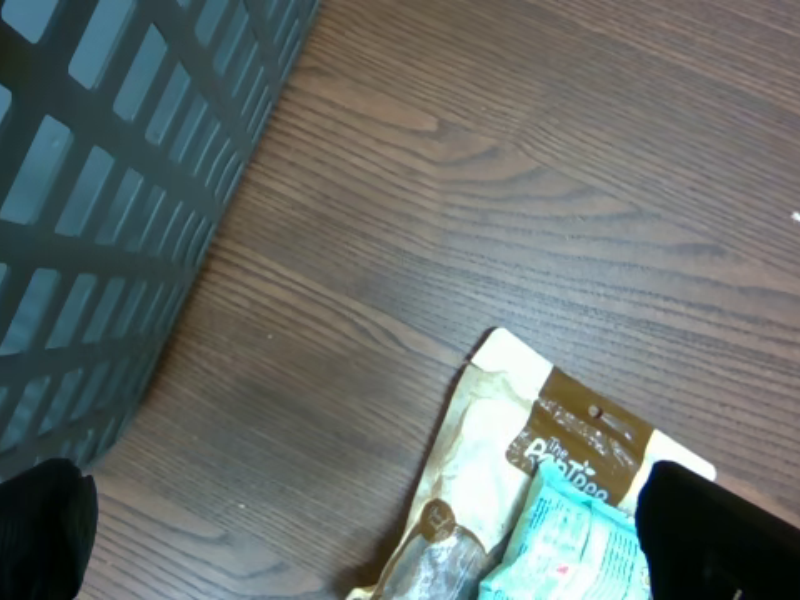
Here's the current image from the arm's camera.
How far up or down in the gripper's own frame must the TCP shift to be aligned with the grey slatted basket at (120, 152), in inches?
For the arm to point straight at the grey slatted basket at (120, 152), its up/down shift in the end effector's frame is 1.6 inches up.

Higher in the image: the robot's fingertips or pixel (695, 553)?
The robot's fingertips are higher in the image.

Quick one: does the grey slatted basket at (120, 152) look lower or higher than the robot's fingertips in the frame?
In the frame, the grey slatted basket at (120, 152) appears higher than the robot's fingertips.

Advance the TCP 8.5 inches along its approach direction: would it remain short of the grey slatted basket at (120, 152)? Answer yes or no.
no

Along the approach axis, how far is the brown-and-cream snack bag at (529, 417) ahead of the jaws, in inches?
About 7.0 inches.

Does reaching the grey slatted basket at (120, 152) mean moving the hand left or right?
Left, that's it.

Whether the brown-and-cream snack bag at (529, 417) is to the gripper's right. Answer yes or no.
yes

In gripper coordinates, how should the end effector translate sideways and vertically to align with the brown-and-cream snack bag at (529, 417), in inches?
Move the gripper 4.1 inches right and 4.8 inches down.

